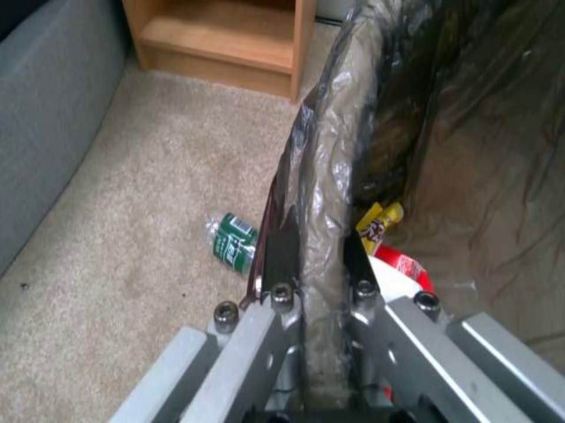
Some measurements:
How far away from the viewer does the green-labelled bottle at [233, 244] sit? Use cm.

48.8 centimetres.

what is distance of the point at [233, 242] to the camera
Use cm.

48.8 centimetres.

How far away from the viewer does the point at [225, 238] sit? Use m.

0.491 metres.

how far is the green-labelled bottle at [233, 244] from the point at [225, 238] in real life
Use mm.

16 millimetres.

